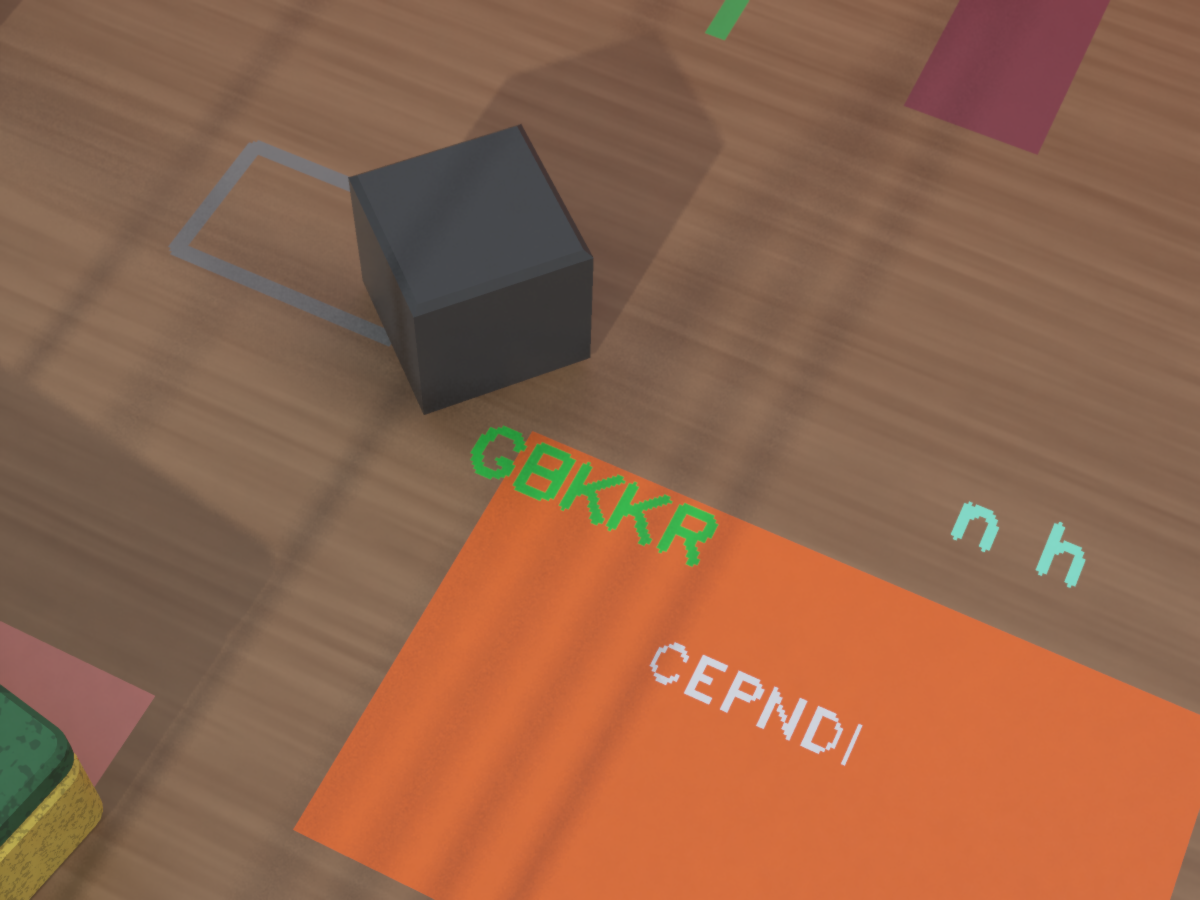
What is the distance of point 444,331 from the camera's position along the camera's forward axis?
0.875 ft

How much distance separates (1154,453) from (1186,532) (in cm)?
1.4

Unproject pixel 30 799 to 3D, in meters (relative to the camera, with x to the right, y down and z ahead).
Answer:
(-0.070, 0.043, 0.226)

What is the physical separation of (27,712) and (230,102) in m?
0.127

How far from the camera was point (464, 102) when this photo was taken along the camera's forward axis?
31.8 cm

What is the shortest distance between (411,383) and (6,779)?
89 mm

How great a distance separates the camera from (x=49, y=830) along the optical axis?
0.771 ft

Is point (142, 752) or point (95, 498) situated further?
point (95, 498)

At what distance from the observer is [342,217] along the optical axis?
30.4cm

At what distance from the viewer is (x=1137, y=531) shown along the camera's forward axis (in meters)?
0.276

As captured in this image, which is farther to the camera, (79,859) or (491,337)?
(491,337)

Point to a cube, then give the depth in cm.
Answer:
(473, 267), 26.4 cm

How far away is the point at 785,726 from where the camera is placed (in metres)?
0.258

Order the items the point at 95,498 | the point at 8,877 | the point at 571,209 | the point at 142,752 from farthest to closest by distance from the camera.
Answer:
1. the point at 571,209
2. the point at 95,498
3. the point at 142,752
4. the point at 8,877

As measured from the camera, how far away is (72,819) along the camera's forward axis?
239mm

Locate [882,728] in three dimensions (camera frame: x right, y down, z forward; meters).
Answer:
(0.040, 0.039, 0.258)

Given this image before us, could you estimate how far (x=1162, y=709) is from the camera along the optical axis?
0.261 meters

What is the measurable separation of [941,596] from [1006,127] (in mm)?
93
